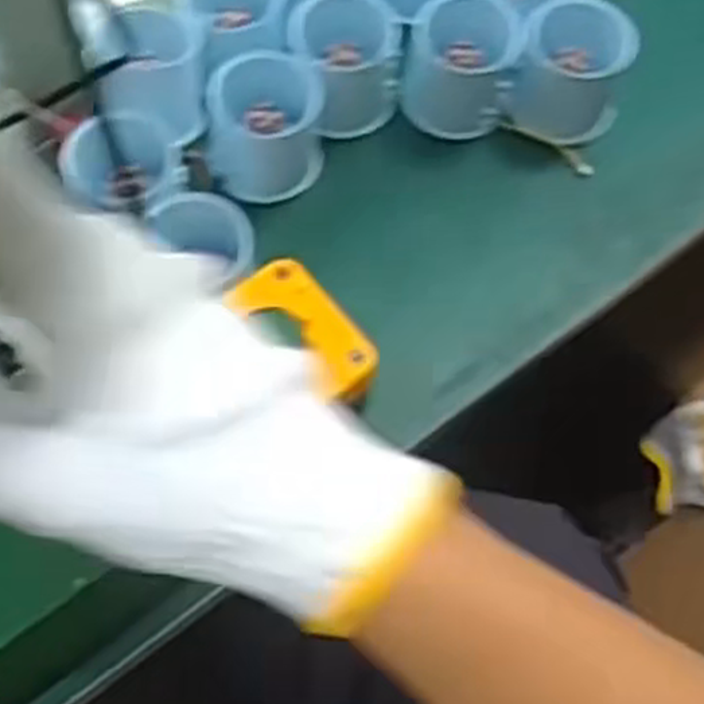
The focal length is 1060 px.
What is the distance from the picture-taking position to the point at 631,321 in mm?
1129

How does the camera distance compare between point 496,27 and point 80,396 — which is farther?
point 496,27

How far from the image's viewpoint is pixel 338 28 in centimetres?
55.2

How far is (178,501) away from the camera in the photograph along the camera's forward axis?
0.293 m

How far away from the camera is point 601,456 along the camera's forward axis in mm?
1137

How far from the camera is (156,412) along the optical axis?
0.971 ft

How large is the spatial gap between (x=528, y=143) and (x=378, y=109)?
8.1cm

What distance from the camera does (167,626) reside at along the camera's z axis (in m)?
0.447

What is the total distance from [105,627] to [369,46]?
12.26 inches

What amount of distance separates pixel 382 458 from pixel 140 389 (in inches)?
2.90

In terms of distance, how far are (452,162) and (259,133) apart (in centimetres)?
11.2

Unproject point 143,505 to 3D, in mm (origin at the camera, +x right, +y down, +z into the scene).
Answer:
(-59, 43, 292)

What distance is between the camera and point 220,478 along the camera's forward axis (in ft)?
0.965

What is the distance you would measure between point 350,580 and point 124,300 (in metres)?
0.103

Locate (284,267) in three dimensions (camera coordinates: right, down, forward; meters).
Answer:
(-0.029, -0.036, 0.463)

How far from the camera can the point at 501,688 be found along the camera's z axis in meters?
0.328

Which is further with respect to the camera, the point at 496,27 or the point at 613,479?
the point at 613,479

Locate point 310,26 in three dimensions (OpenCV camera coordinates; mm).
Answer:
(-22, -165, 549)

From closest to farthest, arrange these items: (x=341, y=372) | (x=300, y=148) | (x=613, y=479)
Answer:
(x=341, y=372), (x=300, y=148), (x=613, y=479)

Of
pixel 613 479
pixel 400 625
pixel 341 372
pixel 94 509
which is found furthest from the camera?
pixel 613 479

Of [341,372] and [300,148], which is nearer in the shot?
[341,372]

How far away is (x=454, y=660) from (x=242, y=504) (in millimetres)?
90

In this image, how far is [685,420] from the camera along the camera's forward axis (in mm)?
829
